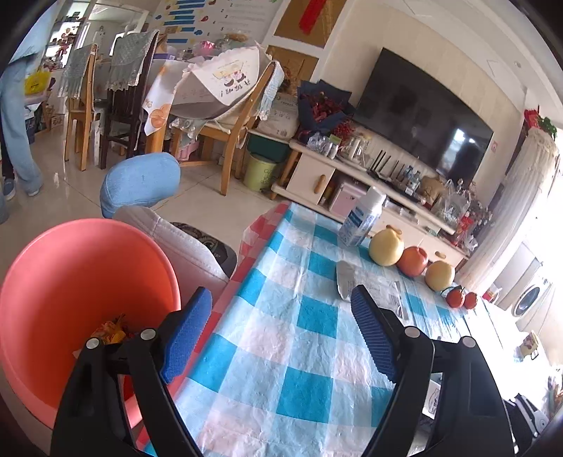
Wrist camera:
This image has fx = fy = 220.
depth to the spot at pixel <136, 340>: 61 millimeters
the spot at pixel <136, 340>–the spot at pixel <317, 397> distance: 193 millimeters
closest to lens, the spot at pixel <200, 162> or the spot at pixel <386, 74>: The spot at pixel <386, 74>
closer to viewer the spot at pixel <124, 118> vs the spot at pixel <317, 397>: The spot at pixel <317, 397>
sensor-to-spot at pixel <135, 107> distance: 845 millimeters
range the spot at pixel <123, 232> to the spot at pixel <124, 118>: 1283 millimeters
estimated depth of the spot at pixel <123, 232>: 192 millimeters
spatial distance the spot at pixel <386, 74> to the spot at pixel <200, 162>: 1634 millimeters
